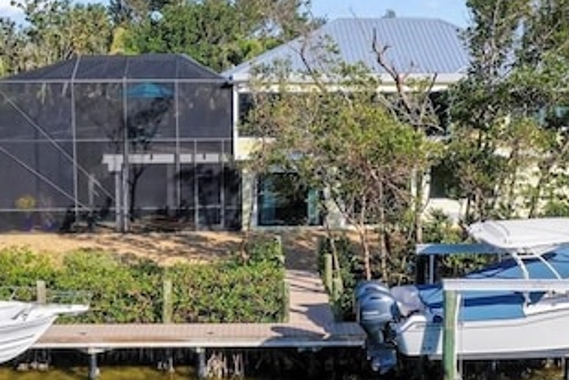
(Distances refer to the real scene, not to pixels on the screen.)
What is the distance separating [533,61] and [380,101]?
132 inches

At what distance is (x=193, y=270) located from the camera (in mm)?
17453

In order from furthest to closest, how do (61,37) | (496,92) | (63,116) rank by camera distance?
(61,37)
(63,116)
(496,92)

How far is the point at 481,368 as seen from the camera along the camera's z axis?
54.2ft

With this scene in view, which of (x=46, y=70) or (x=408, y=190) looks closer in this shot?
(x=408, y=190)

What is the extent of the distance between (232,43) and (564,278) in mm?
30399

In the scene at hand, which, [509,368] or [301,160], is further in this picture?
[301,160]

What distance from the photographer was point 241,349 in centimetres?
1670

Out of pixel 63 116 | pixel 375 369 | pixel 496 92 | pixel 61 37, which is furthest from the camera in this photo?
pixel 61 37

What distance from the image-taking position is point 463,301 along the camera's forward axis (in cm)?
1480

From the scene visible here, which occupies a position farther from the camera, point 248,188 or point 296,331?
point 248,188

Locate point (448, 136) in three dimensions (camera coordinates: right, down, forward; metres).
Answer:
(3.46, -1.13, 19.92)

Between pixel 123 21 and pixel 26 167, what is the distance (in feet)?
94.8

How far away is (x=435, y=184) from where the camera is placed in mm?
23435

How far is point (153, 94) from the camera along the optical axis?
2616 cm

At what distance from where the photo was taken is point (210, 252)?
2380 cm

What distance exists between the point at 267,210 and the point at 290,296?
8065 millimetres

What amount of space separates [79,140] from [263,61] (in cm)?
554

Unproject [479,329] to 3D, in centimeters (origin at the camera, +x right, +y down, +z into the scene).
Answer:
(299, 213, 1455)

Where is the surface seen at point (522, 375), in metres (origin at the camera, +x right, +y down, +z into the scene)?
(4.16, 3.24, 16.69)

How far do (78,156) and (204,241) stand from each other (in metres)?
4.36

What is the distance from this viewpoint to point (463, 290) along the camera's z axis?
13737mm

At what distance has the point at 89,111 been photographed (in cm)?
2598
